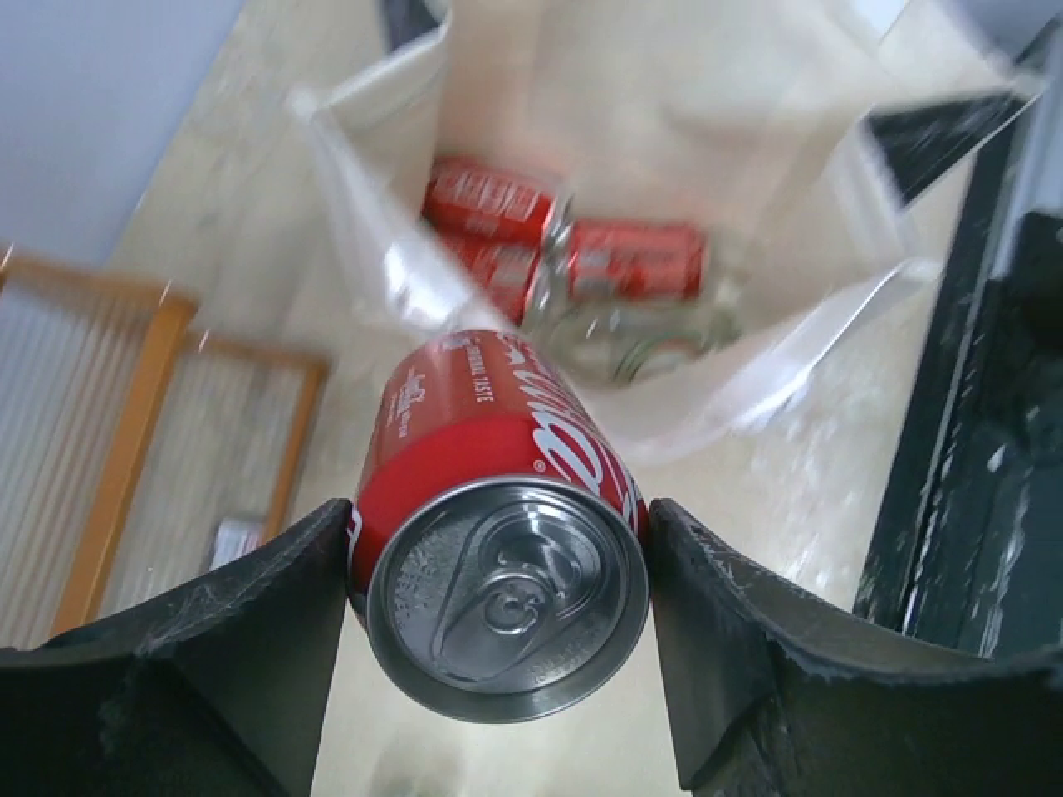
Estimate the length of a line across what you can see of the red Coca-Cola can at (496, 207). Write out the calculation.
True size ≈ 5.7 cm
Edge pixels: (490, 238), (504, 170)
Apparent size = √((504 − 490)² + (238 − 170)²) = 69 px
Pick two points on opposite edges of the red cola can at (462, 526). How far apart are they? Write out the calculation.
True size ≈ 5.9 cm
Edge pixels: (350, 529), (647, 522)
Apparent size = √((647 − 350)² + (529 − 522)²) = 297 px
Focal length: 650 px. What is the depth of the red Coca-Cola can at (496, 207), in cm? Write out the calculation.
Depth = focal length × true size / apparent size = 650 × 5.7 / 69 = 53.7 cm
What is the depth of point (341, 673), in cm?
50.3
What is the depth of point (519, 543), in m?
0.12
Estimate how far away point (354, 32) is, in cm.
62.1
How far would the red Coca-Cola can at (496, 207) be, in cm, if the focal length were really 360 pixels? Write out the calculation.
Depth = focal length × true size / apparent size = 360 × 5.7 / 69 = 29.7 cm
